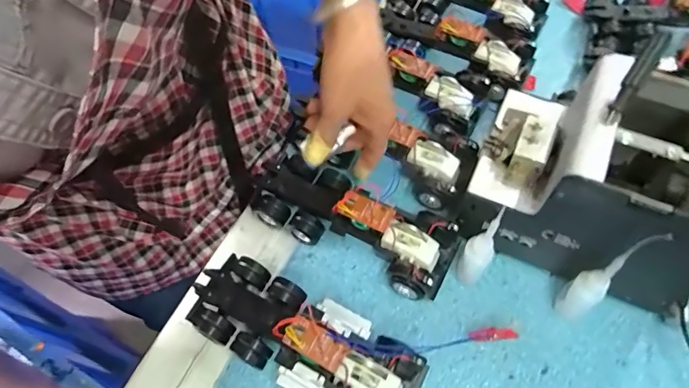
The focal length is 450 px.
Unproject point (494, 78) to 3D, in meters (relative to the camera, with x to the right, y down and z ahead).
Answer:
(0.161, -0.124, 0.489)

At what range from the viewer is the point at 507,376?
14.59 inches

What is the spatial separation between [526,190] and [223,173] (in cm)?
33.3

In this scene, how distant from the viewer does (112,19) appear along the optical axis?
18.4 centimetres

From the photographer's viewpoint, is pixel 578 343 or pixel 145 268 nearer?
pixel 578 343

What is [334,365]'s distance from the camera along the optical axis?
0.331 m

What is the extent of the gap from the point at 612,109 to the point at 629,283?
145 millimetres

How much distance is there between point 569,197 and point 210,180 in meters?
0.369

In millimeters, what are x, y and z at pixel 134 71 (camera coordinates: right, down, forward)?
(-101, -59, 219)

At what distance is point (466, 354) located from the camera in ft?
1.247

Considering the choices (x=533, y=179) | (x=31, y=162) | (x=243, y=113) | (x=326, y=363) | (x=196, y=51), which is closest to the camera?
(x=31, y=162)

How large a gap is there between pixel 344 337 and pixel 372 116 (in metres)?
0.170

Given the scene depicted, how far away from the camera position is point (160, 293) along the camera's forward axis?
0.607 metres

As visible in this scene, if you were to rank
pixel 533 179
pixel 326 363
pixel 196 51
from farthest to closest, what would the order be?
pixel 196 51 → pixel 533 179 → pixel 326 363

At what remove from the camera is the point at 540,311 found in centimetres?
39.4

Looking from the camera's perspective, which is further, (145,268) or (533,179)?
(145,268)

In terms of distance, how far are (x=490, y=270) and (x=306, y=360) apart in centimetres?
18.7

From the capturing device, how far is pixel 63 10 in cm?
19.4

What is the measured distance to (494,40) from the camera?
499 millimetres

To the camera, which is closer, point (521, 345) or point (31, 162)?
point (31, 162)

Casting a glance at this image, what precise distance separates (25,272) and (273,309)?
30.72 inches

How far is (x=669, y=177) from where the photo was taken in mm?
361

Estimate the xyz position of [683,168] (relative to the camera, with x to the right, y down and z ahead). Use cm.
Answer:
(26.1, -2.0, 34.9)
